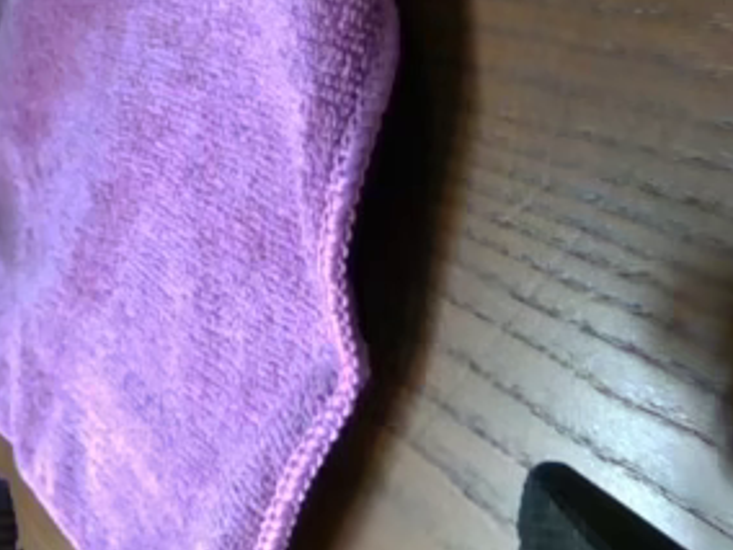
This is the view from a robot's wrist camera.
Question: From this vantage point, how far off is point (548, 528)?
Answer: about 92 mm

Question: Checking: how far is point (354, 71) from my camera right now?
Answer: about 128 mm

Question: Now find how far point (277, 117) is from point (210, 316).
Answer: about 48 mm

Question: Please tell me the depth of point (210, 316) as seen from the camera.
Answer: about 175 mm

